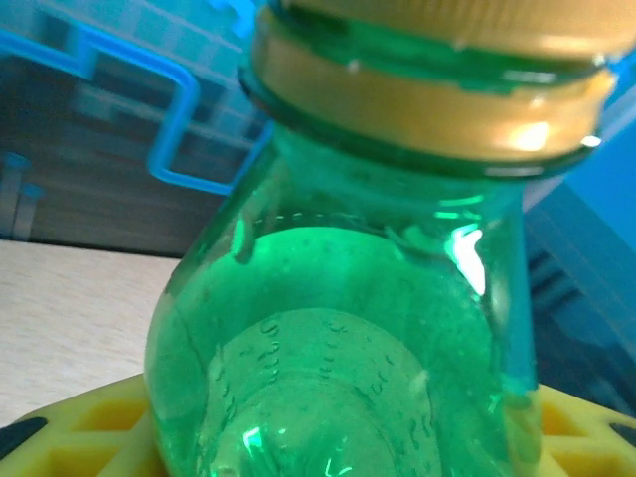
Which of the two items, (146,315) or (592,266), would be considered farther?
(592,266)

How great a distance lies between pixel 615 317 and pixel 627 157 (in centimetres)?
27.9

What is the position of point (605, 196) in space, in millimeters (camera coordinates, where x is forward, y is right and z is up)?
(685, 515, 75)

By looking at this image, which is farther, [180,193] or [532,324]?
[532,324]

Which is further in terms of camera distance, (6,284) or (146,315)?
(146,315)

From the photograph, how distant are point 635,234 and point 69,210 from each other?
864 millimetres

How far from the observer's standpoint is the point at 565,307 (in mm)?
707

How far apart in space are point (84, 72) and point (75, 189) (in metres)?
0.154

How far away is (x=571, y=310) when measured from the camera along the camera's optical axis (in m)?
0.700

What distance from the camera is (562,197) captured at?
0.738 meters

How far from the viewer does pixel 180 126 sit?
17.58 inches

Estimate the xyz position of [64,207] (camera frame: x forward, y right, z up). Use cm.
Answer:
(47.5, -31.5, 3.8)

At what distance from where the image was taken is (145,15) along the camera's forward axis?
1.149ft

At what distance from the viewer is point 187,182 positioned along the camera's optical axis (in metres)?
0.511

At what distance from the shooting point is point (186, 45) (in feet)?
1.252

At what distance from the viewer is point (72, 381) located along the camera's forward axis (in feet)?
1.367

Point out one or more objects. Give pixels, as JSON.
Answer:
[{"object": "green bottle", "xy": [338, 338]}, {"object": "cap", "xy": [437, 94]}]

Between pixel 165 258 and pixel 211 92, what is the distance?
11.10 inches
